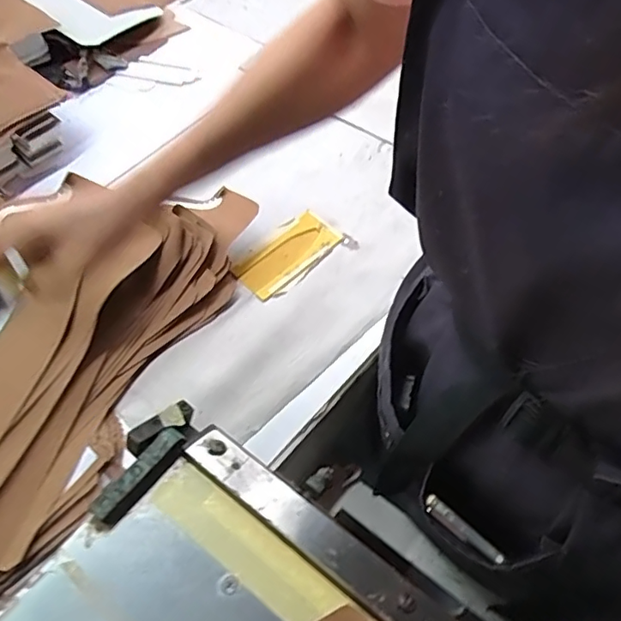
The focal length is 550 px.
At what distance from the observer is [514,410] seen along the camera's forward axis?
36.3 cm

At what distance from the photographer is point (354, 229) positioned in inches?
28.68

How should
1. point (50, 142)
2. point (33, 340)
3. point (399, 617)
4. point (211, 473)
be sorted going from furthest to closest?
point (50, 142) > point (33, 340) > point (211, 473) > point (399, 617)

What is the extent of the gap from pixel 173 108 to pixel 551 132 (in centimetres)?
79.4

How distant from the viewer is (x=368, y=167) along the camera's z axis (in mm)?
797

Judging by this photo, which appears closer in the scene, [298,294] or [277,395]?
[277,395]

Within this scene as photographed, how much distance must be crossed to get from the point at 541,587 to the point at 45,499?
1.505ft

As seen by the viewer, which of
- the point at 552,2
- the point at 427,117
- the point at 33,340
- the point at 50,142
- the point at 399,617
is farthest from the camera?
the point at 50,142

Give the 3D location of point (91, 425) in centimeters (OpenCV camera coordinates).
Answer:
(-23.1, 12.2, 58.3)

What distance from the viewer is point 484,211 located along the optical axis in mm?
263

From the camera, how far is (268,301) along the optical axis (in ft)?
2.208

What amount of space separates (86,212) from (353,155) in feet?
1.625

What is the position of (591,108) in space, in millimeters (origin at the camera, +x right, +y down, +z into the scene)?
(96, -69, 189)

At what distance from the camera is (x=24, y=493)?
1.740 feet

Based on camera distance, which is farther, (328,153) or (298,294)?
(328,153)

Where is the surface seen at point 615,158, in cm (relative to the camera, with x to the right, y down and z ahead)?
(10.4, -5.2, 18.8)

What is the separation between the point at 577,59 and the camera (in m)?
0.187

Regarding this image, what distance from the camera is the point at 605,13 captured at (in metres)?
0.174

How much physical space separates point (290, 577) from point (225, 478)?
0.088m

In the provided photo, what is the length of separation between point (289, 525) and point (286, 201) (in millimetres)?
455

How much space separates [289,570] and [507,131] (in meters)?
0.337

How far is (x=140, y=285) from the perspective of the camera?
0.628m

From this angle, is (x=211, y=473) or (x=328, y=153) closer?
(x=211, y=473)
